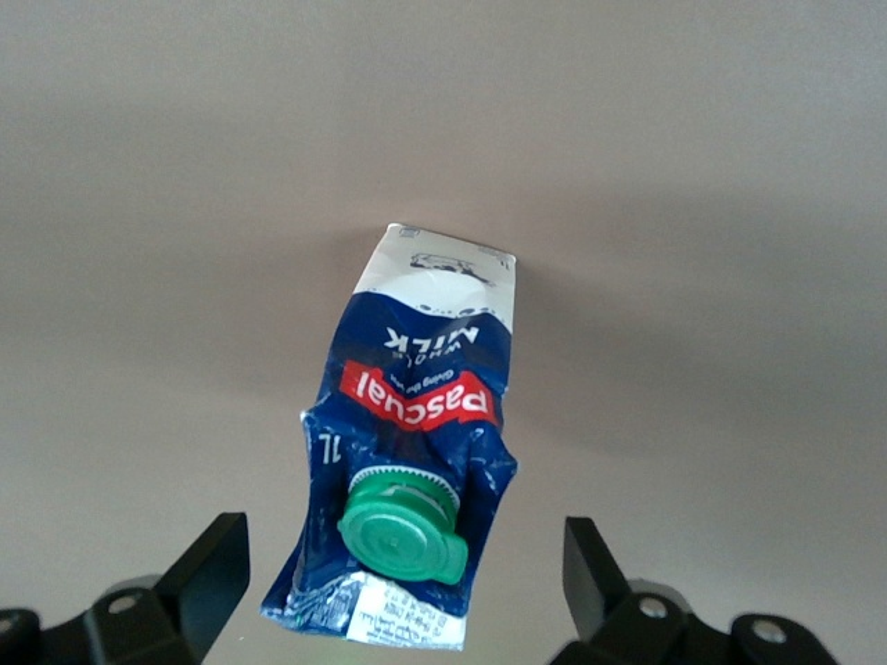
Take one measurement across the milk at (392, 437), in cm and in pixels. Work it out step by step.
Physical size ~ 5.9 cm
Edge pixels: (301, 418), (518, 464)
Size in pixels = sqrt((518 - 301)**2 + (464 - 418)**2) = 222 px
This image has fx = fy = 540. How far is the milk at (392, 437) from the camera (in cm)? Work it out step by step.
Distance = focal length * physical size / size in pixels = 540 * 5.9 / 222 = 14.4 cm
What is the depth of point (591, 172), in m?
0.283
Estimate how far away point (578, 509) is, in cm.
38.6
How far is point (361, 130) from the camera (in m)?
0.283
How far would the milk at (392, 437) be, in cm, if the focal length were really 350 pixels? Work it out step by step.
Distance = focal length * physical size / size in pixels = 350 * 5.9 / 222 = 9.3 cm
